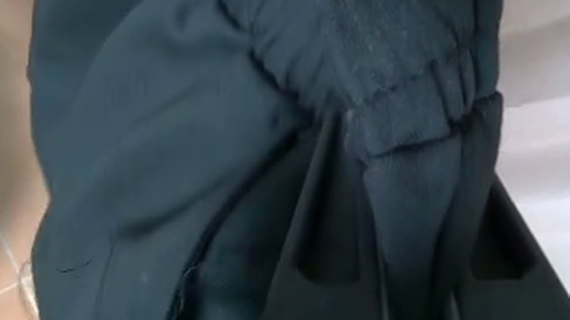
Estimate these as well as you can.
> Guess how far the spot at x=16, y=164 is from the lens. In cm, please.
111.7 centimeters
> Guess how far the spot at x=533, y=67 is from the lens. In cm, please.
89.0 centimeters
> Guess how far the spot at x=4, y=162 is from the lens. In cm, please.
110.7 centimeters
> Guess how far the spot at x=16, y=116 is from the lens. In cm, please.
112.5 centimeters
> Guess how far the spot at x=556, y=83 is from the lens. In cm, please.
86.0 centimeters
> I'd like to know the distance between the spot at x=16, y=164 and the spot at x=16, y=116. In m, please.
0.091 meters
